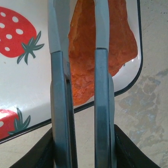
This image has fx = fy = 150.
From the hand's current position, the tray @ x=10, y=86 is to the left.
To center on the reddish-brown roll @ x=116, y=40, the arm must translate right.
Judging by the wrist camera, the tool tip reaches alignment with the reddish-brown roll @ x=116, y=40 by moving up.
